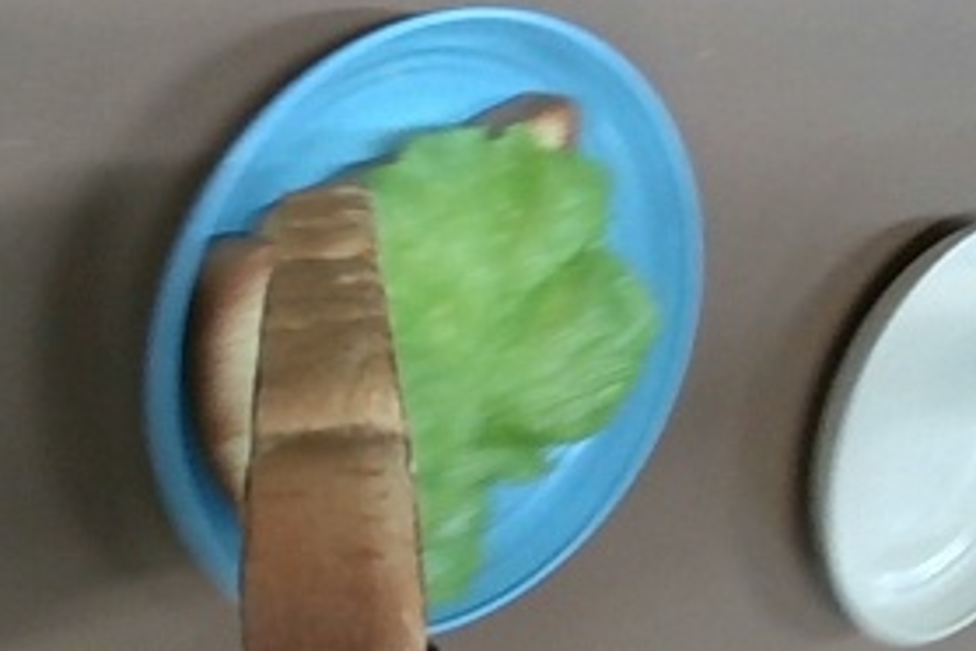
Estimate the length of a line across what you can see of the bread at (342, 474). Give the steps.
True size ≈ 1.8 cm
Endpoints: (250, 474), (411, 474)
Size in pixels = 411 - 250 = 161 px
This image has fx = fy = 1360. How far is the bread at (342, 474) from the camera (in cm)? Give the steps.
Depth = focal length × true size / size in pixels = 1360 × 1.8 / 161 = 15.2 cm
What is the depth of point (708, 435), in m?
0.534
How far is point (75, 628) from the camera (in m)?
0.389
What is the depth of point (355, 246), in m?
0.194
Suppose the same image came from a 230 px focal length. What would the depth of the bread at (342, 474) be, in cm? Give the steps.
Depth = focal length × true size / size in pixels = 230 × 1.8 / 161 = 2.6 cm
